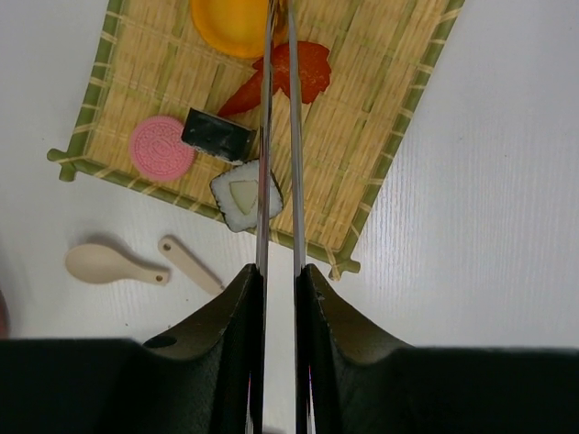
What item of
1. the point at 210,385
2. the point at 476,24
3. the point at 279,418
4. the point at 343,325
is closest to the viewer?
the point at 210,385

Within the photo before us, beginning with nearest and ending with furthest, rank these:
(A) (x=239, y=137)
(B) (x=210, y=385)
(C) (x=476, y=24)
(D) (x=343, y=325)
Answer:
(B) (x=210, y=385) < (D) (x=343, y=325) < (A) (x=239, y=137) < (C) (x=476, y=24)

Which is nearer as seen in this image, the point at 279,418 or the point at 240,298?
the point at 240,298

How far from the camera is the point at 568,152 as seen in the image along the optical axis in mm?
256

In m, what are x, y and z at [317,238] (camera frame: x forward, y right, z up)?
(0.259, 0.020, -0.015)

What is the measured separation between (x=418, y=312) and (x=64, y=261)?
0.278 metres

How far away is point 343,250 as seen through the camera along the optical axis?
0.830 feet

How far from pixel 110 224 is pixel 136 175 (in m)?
0.051

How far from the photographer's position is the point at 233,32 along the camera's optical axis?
0.217 meters

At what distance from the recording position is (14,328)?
0.983ft

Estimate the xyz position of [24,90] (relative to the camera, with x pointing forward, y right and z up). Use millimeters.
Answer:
(253, -189, 90)

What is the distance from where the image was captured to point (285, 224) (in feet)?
0.858

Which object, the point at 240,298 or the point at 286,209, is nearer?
the point at 240,298

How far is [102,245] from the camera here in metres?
0.270

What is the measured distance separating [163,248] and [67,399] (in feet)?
0.853

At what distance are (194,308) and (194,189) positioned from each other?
100mm

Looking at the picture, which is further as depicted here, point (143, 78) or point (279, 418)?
point (279, 418)

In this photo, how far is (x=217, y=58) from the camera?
0.794ft

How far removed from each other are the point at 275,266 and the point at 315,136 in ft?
0.340

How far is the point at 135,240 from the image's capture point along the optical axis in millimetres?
279

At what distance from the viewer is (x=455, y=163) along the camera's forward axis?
0.851 feet

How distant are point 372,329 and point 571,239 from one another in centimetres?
27.3

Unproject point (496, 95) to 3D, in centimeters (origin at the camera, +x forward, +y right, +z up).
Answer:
(24.8, 14.4, 8.4)
